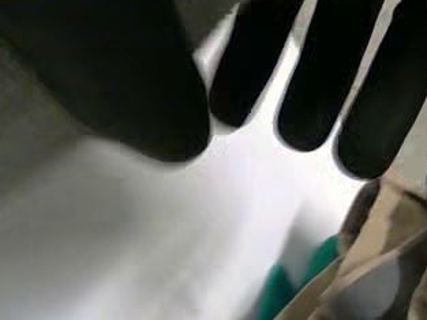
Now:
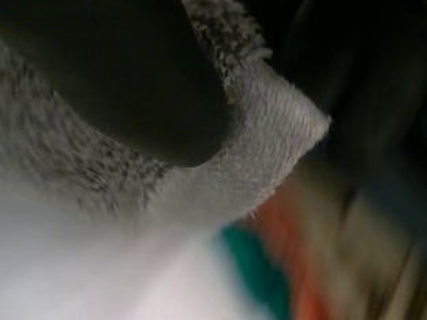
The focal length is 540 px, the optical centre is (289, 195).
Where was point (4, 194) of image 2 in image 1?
out of view
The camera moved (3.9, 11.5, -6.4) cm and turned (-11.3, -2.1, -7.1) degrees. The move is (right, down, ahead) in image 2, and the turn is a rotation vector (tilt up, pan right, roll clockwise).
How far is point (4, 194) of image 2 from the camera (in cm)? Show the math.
Same point in image 1: out of view, so can't triangulate
Estimated depth ≈ 19.5 cm
